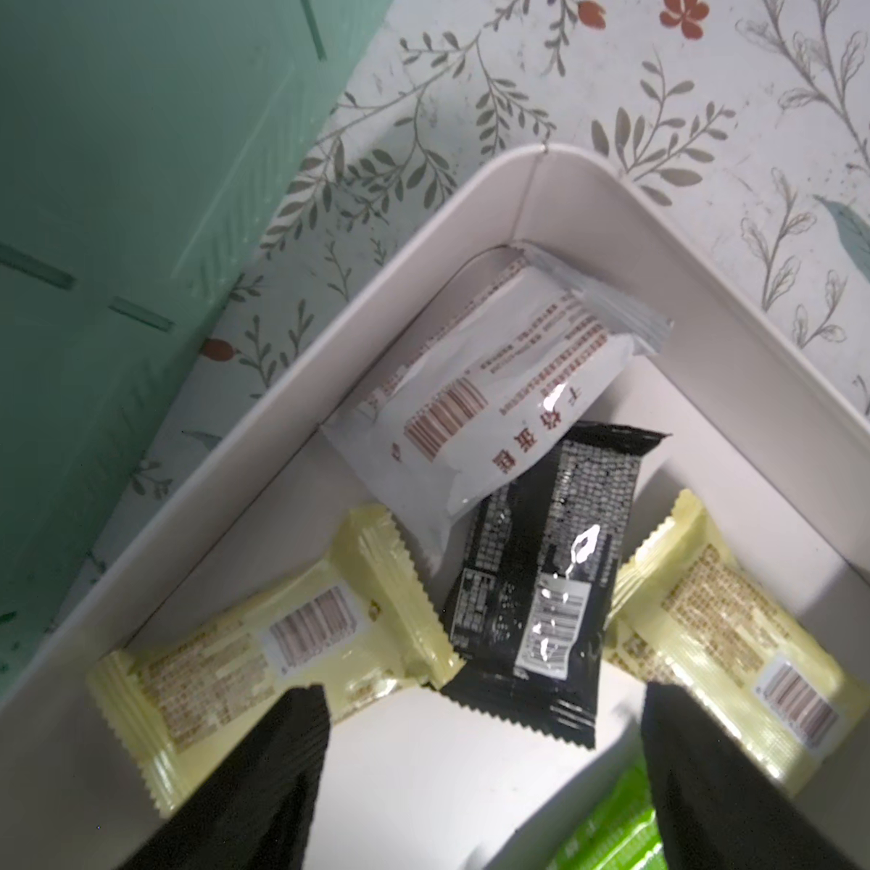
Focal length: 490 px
So is the black packet @ (542, 588) left of the fingers, or right of them?
Options: left | right

right

Which way and how far, horizontally and vertically, to line the fingers up with the mint-green file organiser @ (9, 338)?
Options: right 3 inches and up 3 inches | left 3 inches and up 3 inches | left 3 inches and down 3 inches | right 3 inches and down 3 inches

left 3 inches and up 3 inches

Measure how far the white packet @ (482, 398) is from the gripper's fingertips.
Options: 30 inches | 3 inches | 6 inches | 14 inches

3 inches

Sideways distance, fingertips to the pale yellow packet @ (264, 656)?
Options: left 2 inches | right 2 inches

left 2 inches

